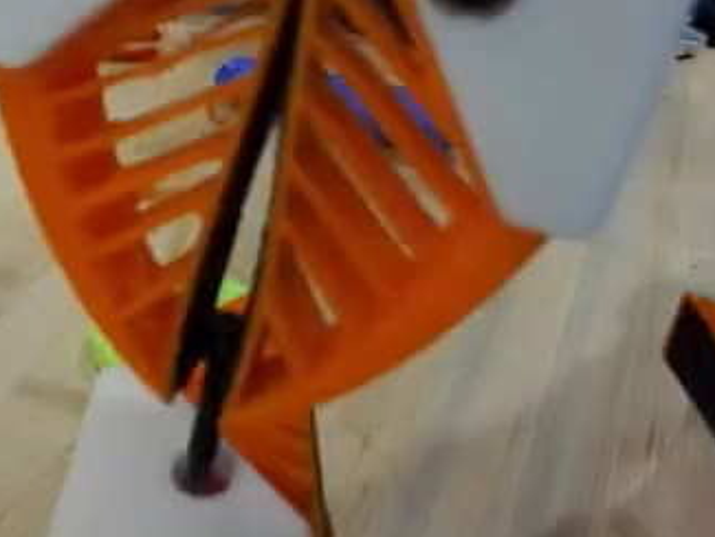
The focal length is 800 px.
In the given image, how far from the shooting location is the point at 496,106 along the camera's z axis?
0.112m

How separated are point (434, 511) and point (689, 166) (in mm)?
429

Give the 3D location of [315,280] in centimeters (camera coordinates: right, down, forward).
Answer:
(-0.7, 0.2, 13.7)

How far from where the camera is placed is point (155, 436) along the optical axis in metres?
0.149

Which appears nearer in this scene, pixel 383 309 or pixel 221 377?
pixel 383 309

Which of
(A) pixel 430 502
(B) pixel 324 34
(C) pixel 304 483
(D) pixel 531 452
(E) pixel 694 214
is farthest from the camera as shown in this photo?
(E) pixel 694 214

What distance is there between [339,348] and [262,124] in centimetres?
4.0

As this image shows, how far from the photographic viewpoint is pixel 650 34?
4.12 inches

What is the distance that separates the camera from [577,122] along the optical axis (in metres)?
0.111

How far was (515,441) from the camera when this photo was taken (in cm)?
39.2

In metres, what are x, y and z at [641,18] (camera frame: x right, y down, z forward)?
(0.035, -0.031, 0.104)

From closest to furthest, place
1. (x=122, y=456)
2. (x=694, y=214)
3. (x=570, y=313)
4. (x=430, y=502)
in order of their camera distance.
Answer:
(x=122, y=456)
(x=430, y=502)
(x=570, y=313)
(x=694, y=214)

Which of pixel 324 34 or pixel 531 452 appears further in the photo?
pixel 531 452

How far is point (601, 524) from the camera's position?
1.172 ft

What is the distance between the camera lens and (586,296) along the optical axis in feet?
1.632

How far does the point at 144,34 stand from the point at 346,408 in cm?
29.1

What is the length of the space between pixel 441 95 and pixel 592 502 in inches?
11.75

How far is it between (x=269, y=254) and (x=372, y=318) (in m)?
0.020

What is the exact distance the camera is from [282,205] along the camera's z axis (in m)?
0.128

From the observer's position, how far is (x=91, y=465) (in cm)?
12.6

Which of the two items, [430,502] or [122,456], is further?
[430,502]

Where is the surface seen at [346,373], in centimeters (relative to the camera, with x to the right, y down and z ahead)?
(-0.2, 1.8, 13.8)

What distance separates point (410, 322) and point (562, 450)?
0.285 m
